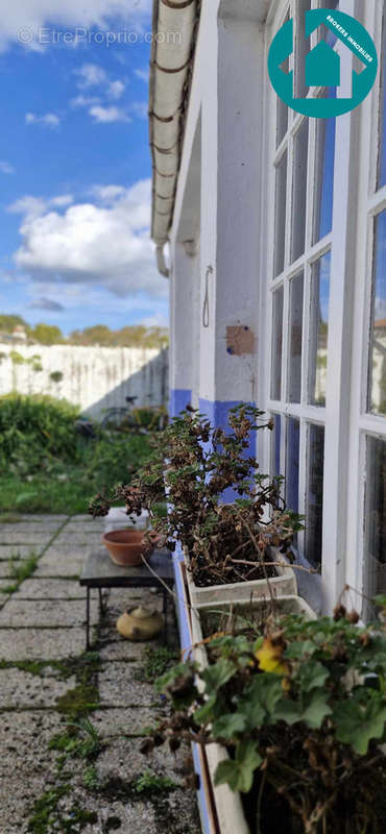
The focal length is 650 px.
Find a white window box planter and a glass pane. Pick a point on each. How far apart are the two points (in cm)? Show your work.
White window box planter: pixel (245, 587), depth: about 120.8 cm
Glass pane: pixel (319, 329), depth: about 129.1 cm
Difference across the image: about 51.2 cm
Depth difference = 129.1 - 120.8 = 8.3 cm
Distance = sqrt(difference across the image^2 + depth difference^2) = sqrt(51.2^2 + 8.3^2) = 51.9 cm
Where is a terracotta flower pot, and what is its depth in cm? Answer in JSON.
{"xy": [127, 546], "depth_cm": 249.1}
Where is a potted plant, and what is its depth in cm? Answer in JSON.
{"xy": [208, 513], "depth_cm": 137.4}
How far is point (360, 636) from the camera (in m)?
0.862
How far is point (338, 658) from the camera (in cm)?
85.8
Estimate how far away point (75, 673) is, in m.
2.258
